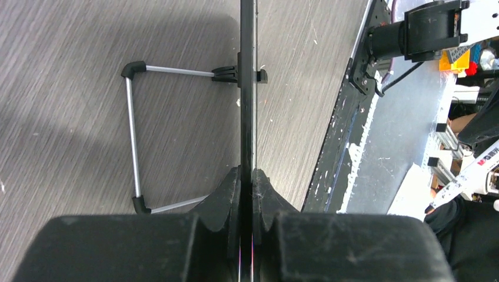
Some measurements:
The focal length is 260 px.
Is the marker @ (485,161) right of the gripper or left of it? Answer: Right, no doubt.
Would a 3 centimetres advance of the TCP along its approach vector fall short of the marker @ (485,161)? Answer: nope
